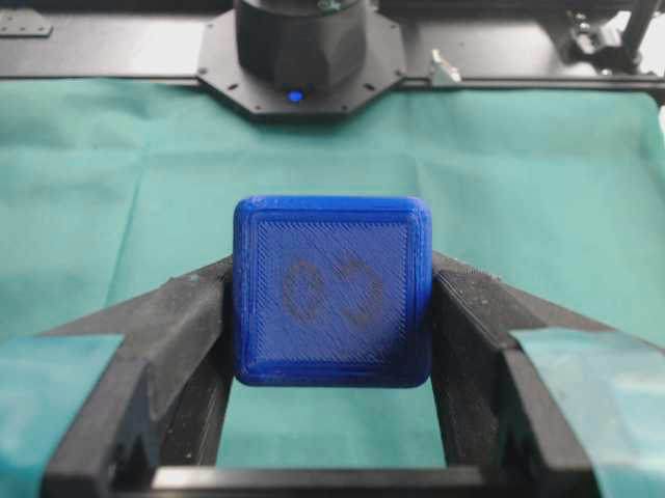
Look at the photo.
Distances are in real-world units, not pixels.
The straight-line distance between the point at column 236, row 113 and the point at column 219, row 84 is 3 cm.
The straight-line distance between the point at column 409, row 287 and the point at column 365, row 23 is 49 cm.
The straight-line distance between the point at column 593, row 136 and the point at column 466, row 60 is 15 cm.
